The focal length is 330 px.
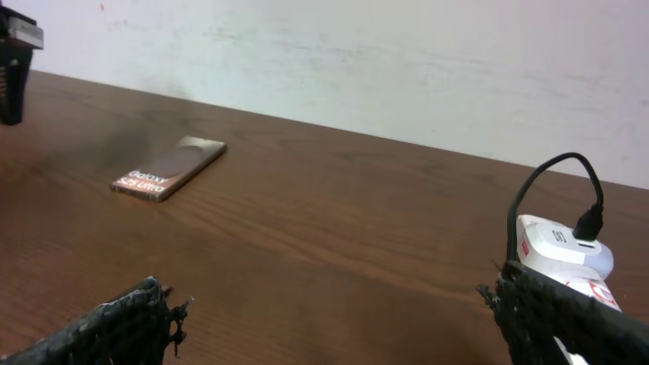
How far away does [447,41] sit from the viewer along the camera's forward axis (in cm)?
50.5

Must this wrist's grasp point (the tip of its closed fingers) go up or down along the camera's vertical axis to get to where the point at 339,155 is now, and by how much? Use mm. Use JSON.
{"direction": "up", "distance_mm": 76}

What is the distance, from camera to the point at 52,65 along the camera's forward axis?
79.3 cm

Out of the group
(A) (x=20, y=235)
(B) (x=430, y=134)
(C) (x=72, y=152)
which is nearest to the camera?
(A) (x=20, y=235)

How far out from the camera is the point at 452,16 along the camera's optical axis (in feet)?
1.601

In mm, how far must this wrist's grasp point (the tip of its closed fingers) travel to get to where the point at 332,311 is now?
206

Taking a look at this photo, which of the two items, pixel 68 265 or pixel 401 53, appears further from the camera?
pixel 401 53

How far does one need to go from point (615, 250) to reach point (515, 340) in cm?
42.3

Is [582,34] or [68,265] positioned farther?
[582,34]

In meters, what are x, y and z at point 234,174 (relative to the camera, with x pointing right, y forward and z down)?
(-0.123, 0.467, -0.008)

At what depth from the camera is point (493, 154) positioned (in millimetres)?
564

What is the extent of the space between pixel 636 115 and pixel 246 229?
0.570 m

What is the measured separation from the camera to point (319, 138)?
0.590m

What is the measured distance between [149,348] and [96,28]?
0.840 meters

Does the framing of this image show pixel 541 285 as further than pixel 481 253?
No

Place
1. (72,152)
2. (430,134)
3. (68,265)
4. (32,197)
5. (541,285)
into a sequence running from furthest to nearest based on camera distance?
(430,134) > (72,152) > (32,197) > (68,265) > (541,285)

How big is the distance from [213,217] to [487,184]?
0.395 m

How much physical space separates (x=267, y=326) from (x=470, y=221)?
11.04 inches

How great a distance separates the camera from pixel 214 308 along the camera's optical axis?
0.278 meters

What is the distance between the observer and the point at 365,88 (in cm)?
58.0

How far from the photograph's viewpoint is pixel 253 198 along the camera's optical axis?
1.382 feet

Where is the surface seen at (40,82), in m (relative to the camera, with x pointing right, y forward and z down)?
(-0.645, 0.747, -0.225)

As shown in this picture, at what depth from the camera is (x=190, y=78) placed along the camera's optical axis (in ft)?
2.248

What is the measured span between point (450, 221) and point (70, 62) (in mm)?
901

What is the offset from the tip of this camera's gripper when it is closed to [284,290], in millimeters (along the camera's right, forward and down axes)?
(-33, 205, 65)

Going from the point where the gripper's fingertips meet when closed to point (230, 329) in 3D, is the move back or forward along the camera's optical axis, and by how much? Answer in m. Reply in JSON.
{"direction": "forward", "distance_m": 0.169}

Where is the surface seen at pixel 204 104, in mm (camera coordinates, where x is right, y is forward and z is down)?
(-247, 694, -160)
